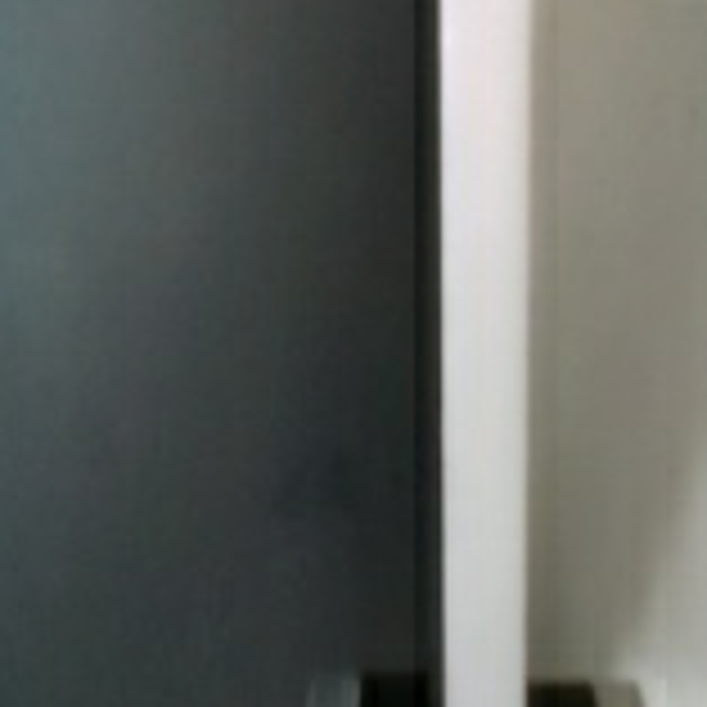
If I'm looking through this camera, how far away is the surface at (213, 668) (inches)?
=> That's 5.0 in.
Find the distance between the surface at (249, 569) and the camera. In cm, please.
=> 12.2 cm.
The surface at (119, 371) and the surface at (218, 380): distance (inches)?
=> It comes to 0.7 in.
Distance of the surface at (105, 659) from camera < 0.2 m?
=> yes
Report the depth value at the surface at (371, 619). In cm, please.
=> I'd say 11.9 cm.
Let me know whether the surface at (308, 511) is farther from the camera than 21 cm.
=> no
